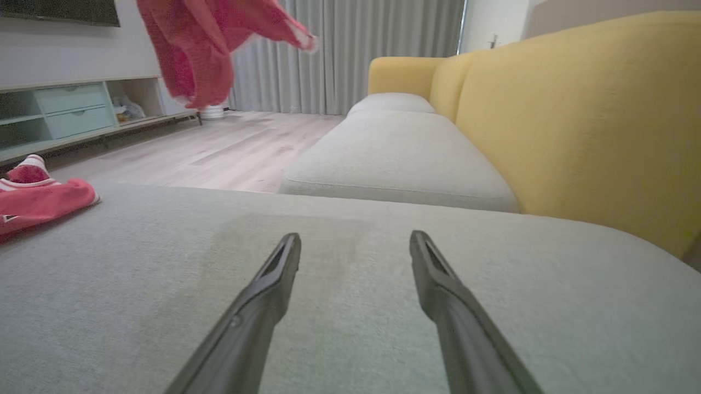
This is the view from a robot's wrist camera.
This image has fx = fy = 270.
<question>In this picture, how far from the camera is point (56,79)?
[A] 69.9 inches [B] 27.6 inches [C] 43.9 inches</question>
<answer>A</answer>
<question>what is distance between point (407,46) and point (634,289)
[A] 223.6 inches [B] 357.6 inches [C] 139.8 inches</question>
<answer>C</answer>
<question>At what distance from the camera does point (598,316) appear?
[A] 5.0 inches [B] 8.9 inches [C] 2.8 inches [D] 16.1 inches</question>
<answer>B</answer>
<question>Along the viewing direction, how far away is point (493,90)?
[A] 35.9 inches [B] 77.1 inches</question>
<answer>A</answer>
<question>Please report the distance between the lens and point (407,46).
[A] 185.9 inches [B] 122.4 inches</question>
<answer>B</answer>
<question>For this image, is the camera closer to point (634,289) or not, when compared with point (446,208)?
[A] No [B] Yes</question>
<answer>B</answer>
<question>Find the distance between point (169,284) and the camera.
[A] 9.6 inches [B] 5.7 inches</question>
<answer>A</answer>
